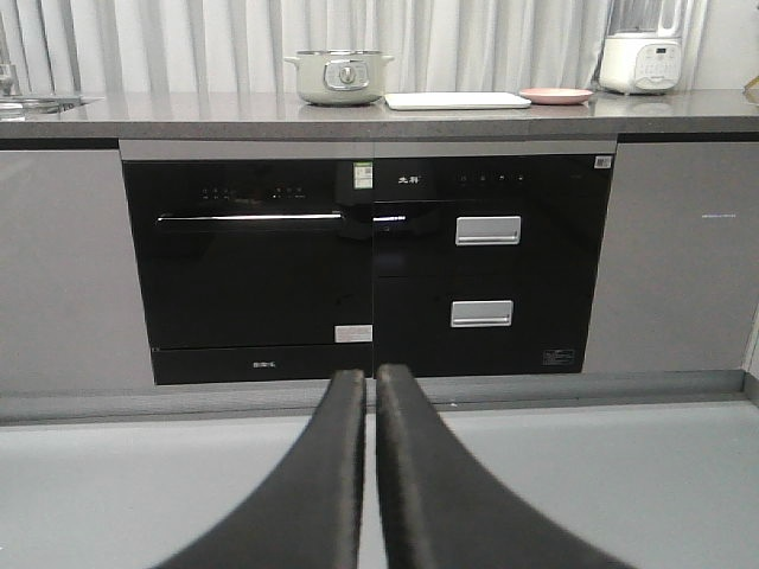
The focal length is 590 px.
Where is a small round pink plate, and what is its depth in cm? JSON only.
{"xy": [557, 95], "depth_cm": 159.6}
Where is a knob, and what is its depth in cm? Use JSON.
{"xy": [346, 75], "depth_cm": 152.0}
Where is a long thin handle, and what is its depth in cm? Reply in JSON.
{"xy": [249, 217], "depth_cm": 142.8}
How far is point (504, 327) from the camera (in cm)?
160.0
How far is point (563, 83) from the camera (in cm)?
196.9
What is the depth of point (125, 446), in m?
1.537
